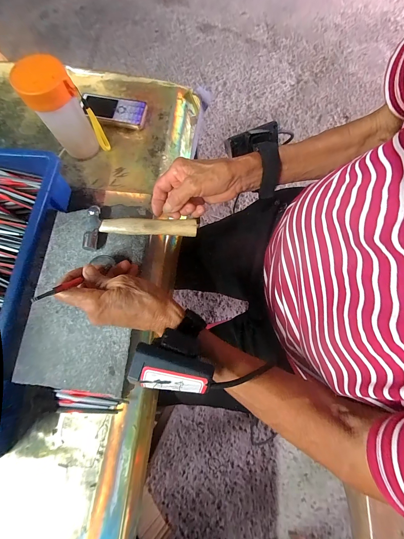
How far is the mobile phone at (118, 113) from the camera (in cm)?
44.9
